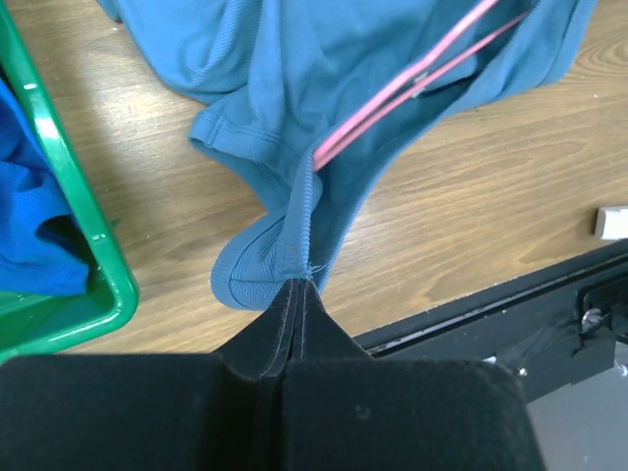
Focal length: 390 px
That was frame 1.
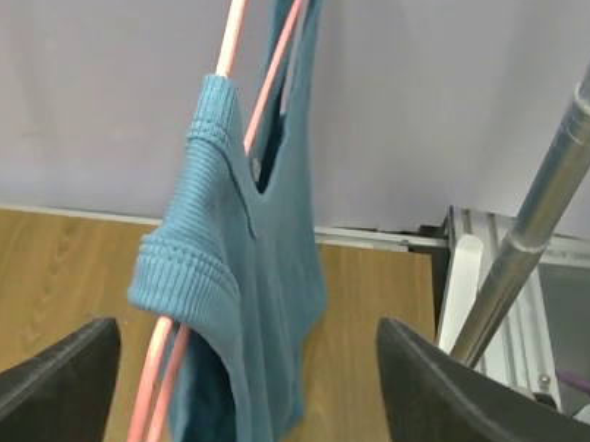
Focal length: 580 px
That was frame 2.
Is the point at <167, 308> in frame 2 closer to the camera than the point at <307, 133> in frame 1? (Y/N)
Y.
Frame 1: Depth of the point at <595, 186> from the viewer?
Approximately 38.3 cm.
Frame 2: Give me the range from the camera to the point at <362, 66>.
Approximately 53.5 cm.
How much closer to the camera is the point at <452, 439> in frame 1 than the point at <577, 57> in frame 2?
48.5 cm.
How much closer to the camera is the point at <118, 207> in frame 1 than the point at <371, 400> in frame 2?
29.3 cm.
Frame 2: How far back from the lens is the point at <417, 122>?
Approximately 58.4 cm.
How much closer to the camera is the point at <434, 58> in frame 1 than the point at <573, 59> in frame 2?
27.5 cm.
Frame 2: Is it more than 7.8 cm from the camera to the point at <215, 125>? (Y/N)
Y.
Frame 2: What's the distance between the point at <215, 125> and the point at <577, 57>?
Approximately 45.3 cm.
